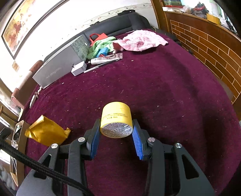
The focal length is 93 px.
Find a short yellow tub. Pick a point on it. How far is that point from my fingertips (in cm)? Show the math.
Where the fingertips would meet: at (116, 124), depth ≈ 12.9 cm
Short yellow tub: at (116, 119), depth ≈ 9.8 cm
Ahead = object depth - fingertip depth = 9.8 - 12.9 = -3.1 cm
Right of the fingertips ≈ -0.1 cm
Down from the fingertips ≈ -1.5 cm
Total distance = √(ahead² + right² + down²) = √((-3.1)² + (-0.1)² + (-1.5)²) = 3.4 cm
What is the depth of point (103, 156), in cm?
11.6
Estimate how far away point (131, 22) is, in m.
0.930
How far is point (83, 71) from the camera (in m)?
0.283
